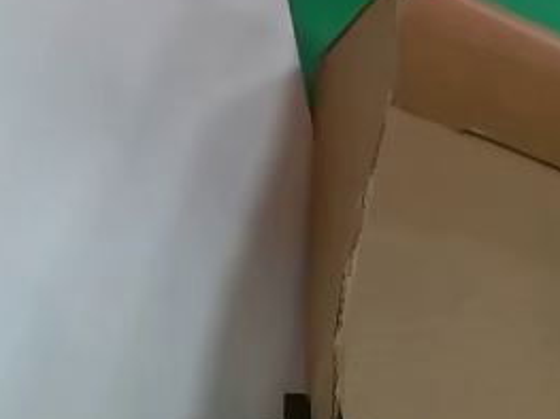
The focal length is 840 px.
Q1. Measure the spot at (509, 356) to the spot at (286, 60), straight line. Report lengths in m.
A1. 0.11 meters.

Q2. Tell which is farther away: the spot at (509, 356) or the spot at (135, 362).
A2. The spot at (509, 356).

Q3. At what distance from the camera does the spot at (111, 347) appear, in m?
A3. 0.19 meters.

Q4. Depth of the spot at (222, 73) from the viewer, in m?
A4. 0.24 meters.

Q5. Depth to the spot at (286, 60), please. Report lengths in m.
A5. 0.26 meters.

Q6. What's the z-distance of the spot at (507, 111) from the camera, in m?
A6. 0.26 meters.

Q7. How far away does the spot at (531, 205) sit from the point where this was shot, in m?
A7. 0.28 meters.

